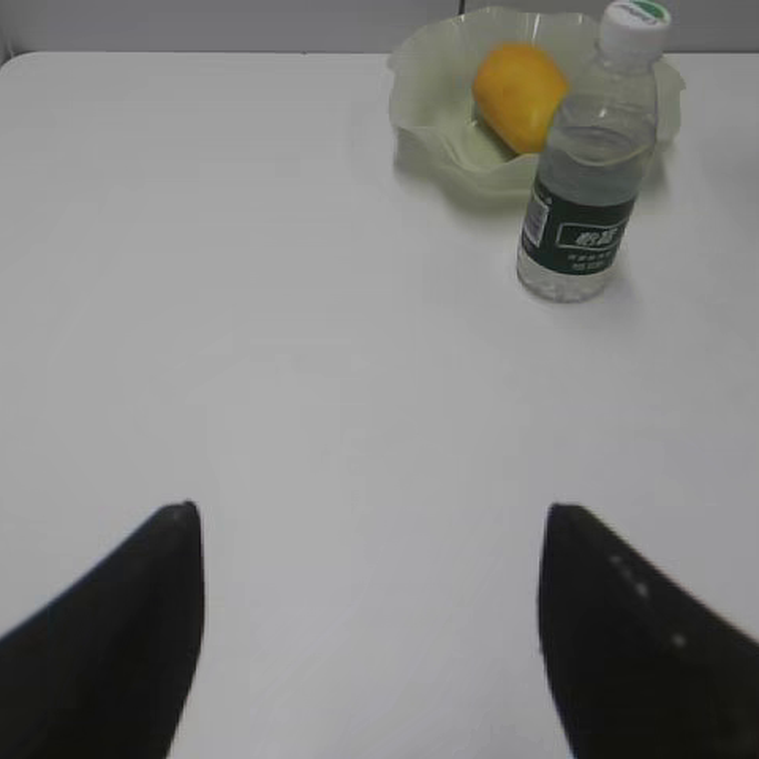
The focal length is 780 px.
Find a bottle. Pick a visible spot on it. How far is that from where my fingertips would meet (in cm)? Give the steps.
Where the fingertips would meet: pixel (368, 582), depth ≈ 12.0 cm
Bottle: pixel (601, 135), depth ≈ 39.9 cm
Ahead = object depth - fingertip depth = 39.9 - 12.0 = 27.9 cm
Right of the fingertips ≈ 12.5 cm
Down from the fingertips ≈ -14.6 cm
Distance = √(ahead² + right² + down²) = √(27.9² + 12.5² + (-14.6)²) = 33.9 cm
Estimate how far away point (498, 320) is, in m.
0.468
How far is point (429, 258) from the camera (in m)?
0.504
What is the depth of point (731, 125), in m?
0.610
